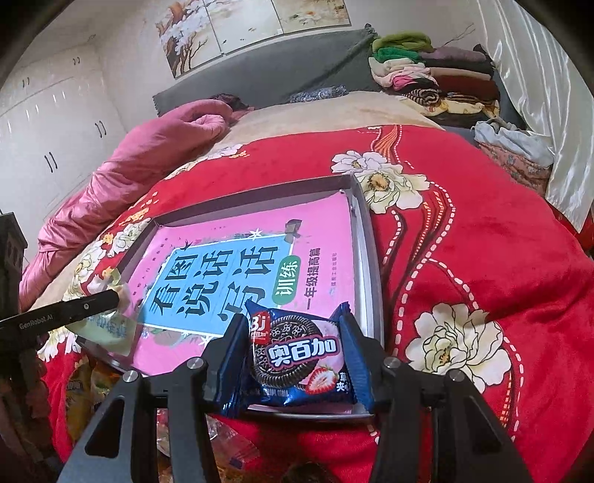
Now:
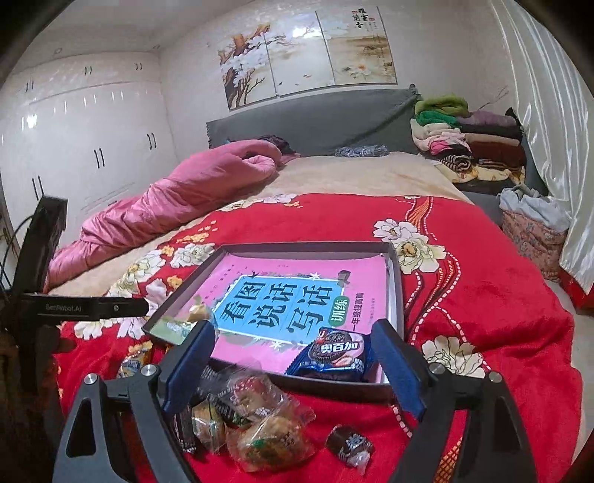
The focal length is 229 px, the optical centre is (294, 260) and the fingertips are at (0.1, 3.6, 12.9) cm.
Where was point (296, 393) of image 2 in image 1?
[233, 419]
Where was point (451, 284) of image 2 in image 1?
[446, 222]
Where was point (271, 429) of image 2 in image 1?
out of view
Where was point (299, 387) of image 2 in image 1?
[239, 413]
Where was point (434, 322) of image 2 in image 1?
[430, 284]
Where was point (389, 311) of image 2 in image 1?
[360, 272]
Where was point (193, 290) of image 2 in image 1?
[123, 279]
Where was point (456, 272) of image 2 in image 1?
[448, 206]
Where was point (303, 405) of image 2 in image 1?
[242, 437]
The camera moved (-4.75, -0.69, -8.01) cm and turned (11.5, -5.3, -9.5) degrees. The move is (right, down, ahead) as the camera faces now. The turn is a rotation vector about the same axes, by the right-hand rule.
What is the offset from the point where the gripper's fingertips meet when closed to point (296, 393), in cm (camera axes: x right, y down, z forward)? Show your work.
Match in image 1: (233, 419)
Lens distortion: too large to triangulate
Estimated depth ≈ 17.4 cm
Right of the camera ≈ 0.1 cm
Down from the camera ≈ 11.5 cm
From the fingertips = (right, down, depth) - fingertips = (0.1, 11.5, 17.4) - (0.1, 3.6, 12.9) = (0.0, 7.9, 4.5) cm
If I closed now, would that point be between the fingertips? no
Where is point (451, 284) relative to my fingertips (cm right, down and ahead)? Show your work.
Match in image 1: (446, 222)
Lens distortion: too large to triangulate
Estimated depth ≈ 23.0 cm
Right of the camera ≈ 19.2 cm
Down from the camera ≈ 2.9 cm
From the fingertips = (right, down, depth) - fingertips = (19.2, 2.9, 23.0) - (0.1, 3.6, 12.9) = (19.1, -0.7, 10.1) cm
If I closed now, would that point be between the fingertips? no
